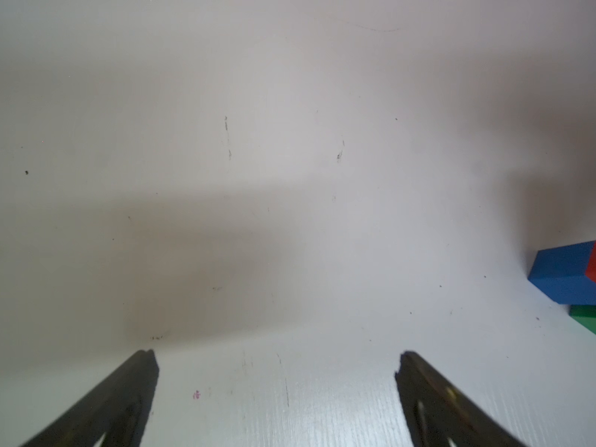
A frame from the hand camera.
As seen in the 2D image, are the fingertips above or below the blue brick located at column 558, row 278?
below
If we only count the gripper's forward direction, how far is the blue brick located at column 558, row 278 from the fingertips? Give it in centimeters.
~9.6 centimeters
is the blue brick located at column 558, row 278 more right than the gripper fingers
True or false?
true
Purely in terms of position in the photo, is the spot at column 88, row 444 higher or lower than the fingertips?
lower
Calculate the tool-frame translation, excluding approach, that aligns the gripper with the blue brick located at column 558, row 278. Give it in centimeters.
22.5 centimeters to the right; 3.9 centimeters down
